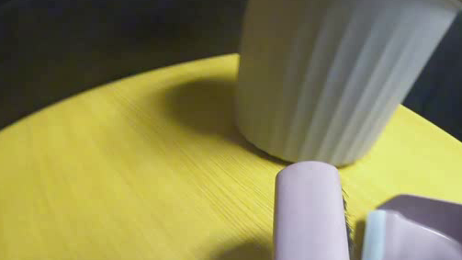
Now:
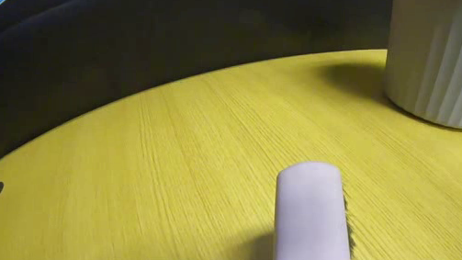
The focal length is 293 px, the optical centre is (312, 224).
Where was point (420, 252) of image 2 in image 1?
out of view
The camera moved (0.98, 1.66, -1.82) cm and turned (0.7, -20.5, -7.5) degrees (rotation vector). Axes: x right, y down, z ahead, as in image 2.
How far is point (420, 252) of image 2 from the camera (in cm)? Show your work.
Same point in image 1: out of view, so can't triangulate
Depth by eye: about 20.4 cm
